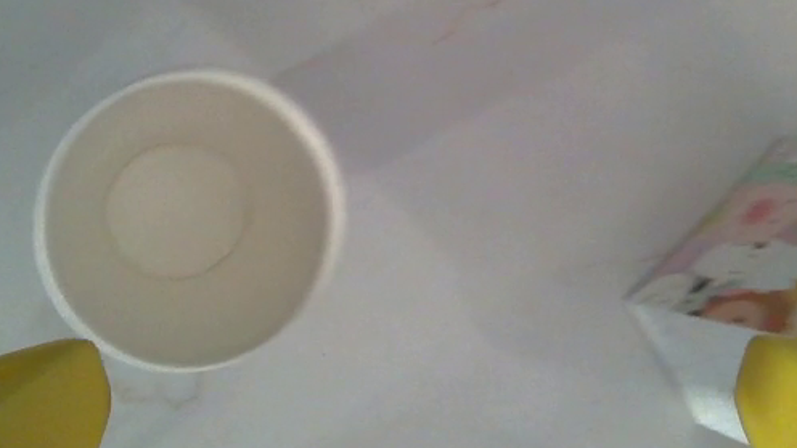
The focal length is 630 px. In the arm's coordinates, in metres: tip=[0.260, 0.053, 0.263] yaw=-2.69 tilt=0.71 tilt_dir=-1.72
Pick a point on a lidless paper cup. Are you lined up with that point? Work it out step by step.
Lidless paper cup: pixel (188, 217)
Going straight down, the gripper lands at: (203, 260)
Error right in the image ≈ -0.008 m
Error up in the image ≈ 0.022 m
Image right, in the arm's axes = (cos(yaw), sin(yaw)) = (cos(-2.69), sin(-2.69)) = (-0.900, -0.436)
Image up, in the arm's axes = (-sin(yaw), cos(yaw)) = (0.436, -0.900)
Move = error right × image right + error up × image up = -0.008 × (-0.900, -0.436) + 0.022 × (0.436, -0.900) = (0.017, -0.016) m
Goal = tip + move = (0.260, 0.053) + (0.017, -0.016) = (0.277, 0.037) m
Length of the move = √(0.017² + (-0.016)²) = 0.023 m
Lined up (within 0.02 m)? 0.023 ≥ 0.02, so no
